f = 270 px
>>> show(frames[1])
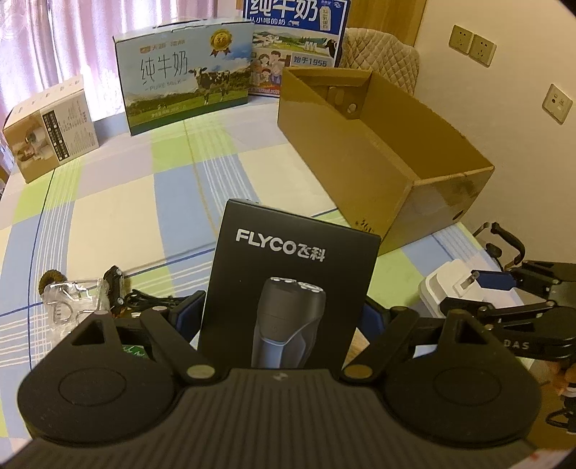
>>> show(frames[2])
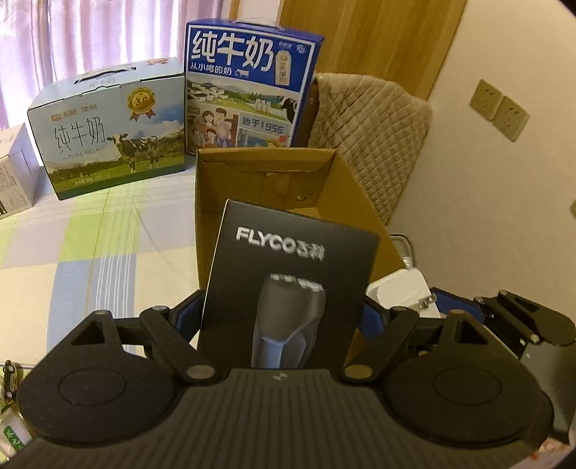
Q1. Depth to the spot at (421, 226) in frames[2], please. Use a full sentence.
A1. The spot at (421, 226) in frames[2] sits 31.4in from the camera.

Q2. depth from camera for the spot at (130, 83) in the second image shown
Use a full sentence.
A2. The spot at (130, 83) in the second image shown sits 12.6in from the camera.

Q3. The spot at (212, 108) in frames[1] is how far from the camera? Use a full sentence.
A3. From where the picture was taken, the spot at (212, 108) in frames[1] is about 21.0in away.

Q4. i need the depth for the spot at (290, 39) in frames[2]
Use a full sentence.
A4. In camera coordinates, the spot at (290, 39) in frames[2] has a depth of 13.1in.

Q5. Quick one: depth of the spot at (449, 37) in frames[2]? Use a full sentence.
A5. The camera sees the spot at (449, 37) in frames[2] at a depth of 19.5in.

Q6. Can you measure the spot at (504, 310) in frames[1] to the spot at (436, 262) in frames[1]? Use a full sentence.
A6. The spot at (504, 310) in frames[1] and the spot at (436, 262) in frames[1] are 8.1in apart.

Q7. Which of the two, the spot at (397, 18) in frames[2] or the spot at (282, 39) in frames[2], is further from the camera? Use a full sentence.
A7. Between the spot at (397, 18) in frames[2] and the spot at (282, 39) in frames[2], the object deeper in the scene is the spot at (397, 18) in frames[2].

